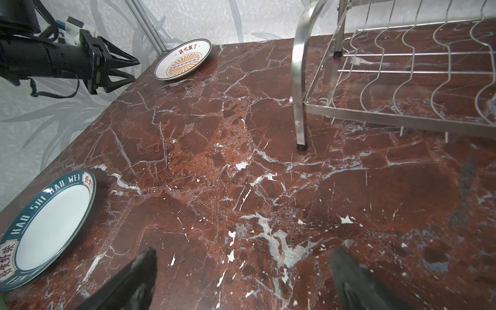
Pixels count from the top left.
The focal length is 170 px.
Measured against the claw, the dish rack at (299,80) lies right.
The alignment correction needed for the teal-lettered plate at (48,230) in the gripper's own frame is 37.3 centimeters left and 17.9 centimeters down.
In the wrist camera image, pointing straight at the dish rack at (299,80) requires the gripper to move up.
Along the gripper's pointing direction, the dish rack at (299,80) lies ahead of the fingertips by 13.9 centimeters.
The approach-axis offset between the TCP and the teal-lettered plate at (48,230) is 17.2 centimeters.
